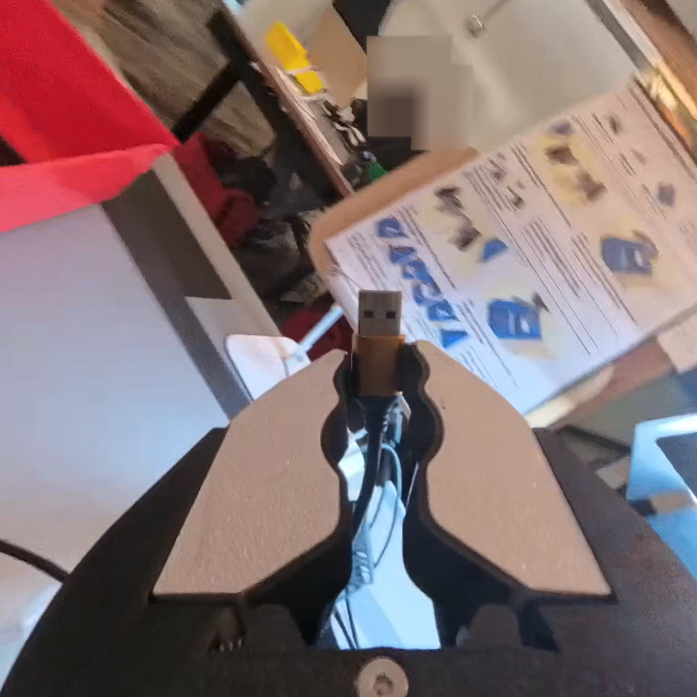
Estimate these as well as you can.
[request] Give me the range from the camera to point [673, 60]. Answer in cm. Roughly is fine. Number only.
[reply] 374
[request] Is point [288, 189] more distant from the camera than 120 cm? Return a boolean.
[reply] True
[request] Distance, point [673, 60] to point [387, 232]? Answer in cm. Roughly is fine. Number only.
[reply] 486
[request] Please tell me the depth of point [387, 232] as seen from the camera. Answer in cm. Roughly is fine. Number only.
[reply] 51
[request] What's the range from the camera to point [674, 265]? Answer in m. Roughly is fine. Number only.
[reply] 0.48
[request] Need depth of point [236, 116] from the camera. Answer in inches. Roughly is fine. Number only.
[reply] 149
